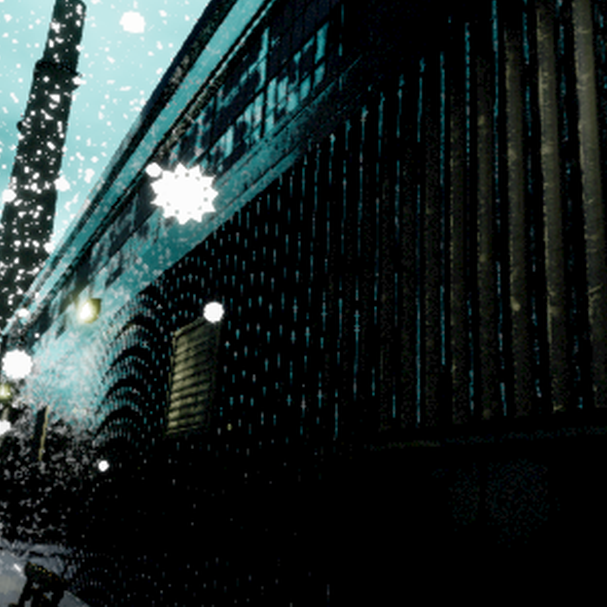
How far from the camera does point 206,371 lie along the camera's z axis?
5209 millimetres

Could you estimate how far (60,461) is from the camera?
9398 millimetres

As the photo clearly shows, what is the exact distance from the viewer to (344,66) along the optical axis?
4.37 metres

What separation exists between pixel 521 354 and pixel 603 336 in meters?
0.34

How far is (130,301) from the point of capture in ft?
25.6

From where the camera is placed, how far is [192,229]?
250 inches

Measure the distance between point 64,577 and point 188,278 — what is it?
444 cm

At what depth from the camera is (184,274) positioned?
6271mm

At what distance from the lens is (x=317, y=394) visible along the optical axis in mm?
3786

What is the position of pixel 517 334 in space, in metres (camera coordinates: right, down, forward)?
(0.80, 0.13, 2.67)

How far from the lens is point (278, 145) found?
5.00 m

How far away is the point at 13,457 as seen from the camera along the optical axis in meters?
13.8

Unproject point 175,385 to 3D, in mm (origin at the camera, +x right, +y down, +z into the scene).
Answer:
(-1174, 743, 5752)

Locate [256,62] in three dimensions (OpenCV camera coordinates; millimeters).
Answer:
(-492, -2240, 6220)
